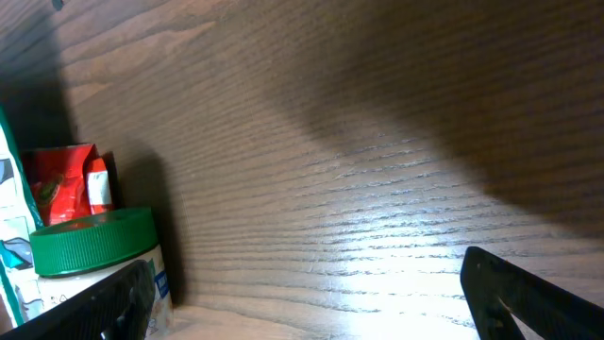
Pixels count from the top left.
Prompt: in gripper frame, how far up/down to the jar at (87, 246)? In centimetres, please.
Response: 3.8 down

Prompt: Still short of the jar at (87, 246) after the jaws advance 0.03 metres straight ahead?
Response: yes

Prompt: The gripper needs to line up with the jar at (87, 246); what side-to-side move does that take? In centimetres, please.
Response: 11.7 left

